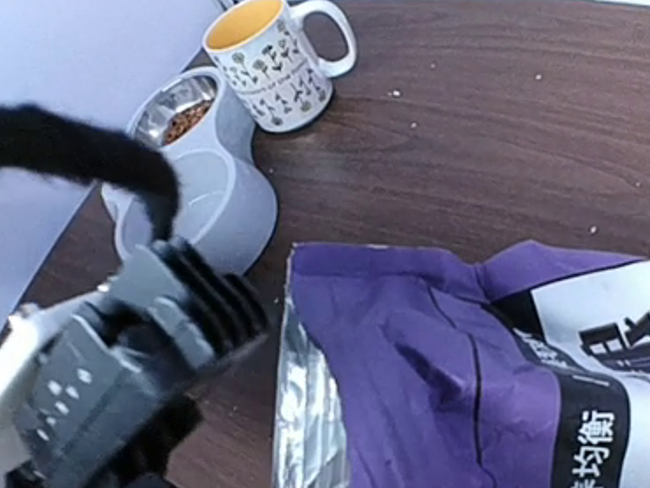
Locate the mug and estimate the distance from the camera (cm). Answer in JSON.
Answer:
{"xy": [267, 55], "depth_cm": 52.5}

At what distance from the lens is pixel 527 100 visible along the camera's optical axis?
0.492 metres

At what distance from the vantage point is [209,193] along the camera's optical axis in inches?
22.77

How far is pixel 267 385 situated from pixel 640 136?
35.0 centimetres

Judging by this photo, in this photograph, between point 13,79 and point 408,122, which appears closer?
point 408,122

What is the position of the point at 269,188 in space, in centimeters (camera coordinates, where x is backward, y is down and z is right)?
(-55.4, -5.2, -5.1)

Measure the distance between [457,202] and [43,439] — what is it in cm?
40.0

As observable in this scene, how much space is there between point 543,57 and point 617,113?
10.6 cm

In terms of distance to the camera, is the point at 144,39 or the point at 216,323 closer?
the point at 216,323

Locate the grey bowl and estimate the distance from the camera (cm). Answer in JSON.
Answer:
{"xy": [202, 174], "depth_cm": 57.3}

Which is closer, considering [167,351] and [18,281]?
[167,351]

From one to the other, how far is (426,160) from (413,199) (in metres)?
0.042

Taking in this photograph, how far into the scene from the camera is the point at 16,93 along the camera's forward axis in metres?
0.667

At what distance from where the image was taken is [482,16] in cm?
59.1

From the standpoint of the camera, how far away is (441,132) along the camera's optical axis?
51.3 centimetres

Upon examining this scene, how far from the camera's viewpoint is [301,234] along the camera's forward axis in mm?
512

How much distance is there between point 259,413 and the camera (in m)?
0.426

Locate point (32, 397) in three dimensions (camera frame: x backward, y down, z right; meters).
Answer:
(-0.098, 0.026, -0.054)

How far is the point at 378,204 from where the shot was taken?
0.494 meters
